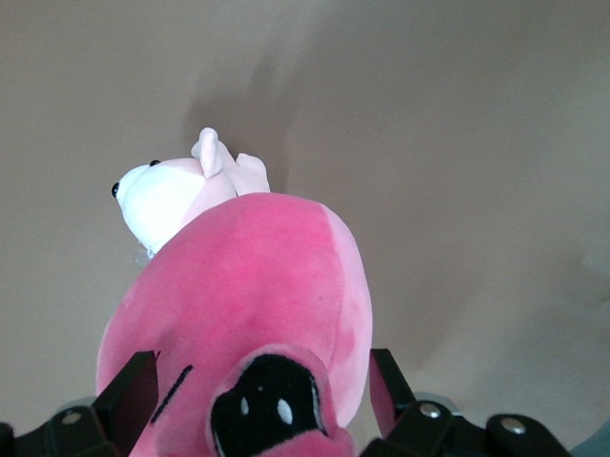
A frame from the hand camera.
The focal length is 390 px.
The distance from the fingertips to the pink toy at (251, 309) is 23 millimetres.
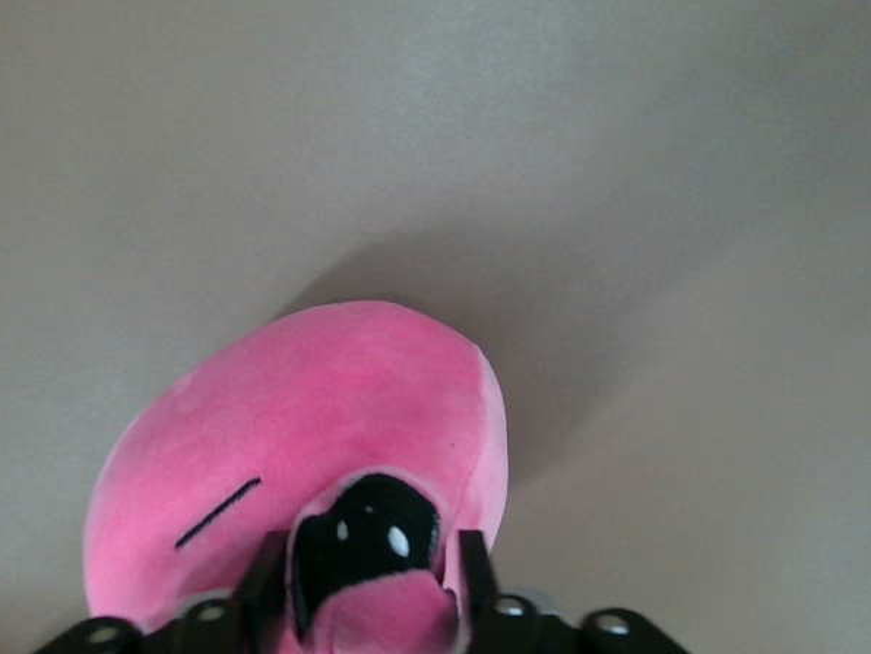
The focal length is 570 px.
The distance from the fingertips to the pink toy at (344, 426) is 39 millimetres.
